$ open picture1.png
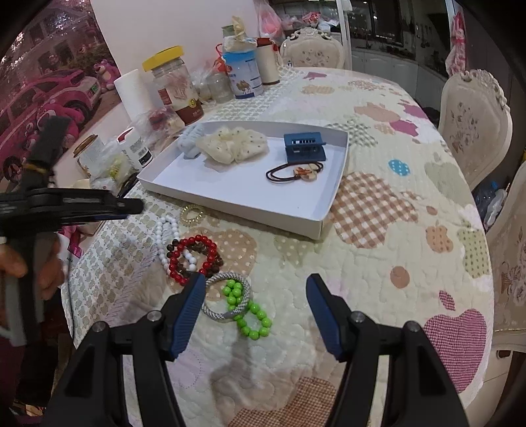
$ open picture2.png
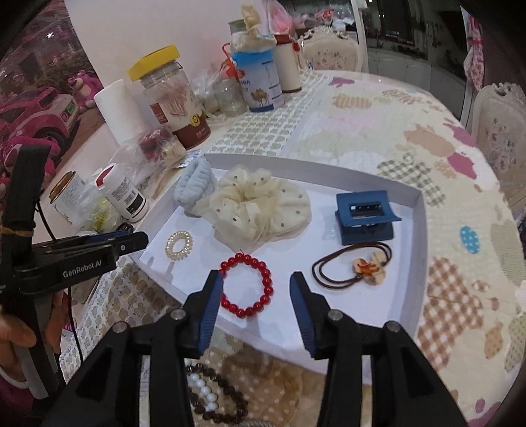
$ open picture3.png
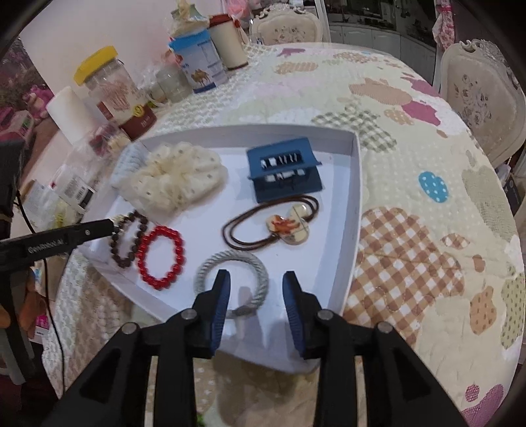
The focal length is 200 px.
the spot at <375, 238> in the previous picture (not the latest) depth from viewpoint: 7.2 inches.
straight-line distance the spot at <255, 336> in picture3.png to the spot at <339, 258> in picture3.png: 3.3 inches.
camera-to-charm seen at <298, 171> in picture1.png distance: 11.1 inches.
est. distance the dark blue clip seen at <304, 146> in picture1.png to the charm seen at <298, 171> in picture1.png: 1.8 inches.
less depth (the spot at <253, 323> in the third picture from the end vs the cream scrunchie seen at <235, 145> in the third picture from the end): The spot at <253, 323> in the third picture from the end.
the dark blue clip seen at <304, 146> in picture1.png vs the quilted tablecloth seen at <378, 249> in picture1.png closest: The quilted tablecloth.
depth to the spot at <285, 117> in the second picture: 16.0 inches.
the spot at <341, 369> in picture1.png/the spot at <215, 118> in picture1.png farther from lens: The spot at <215, 118> in picture1.png.
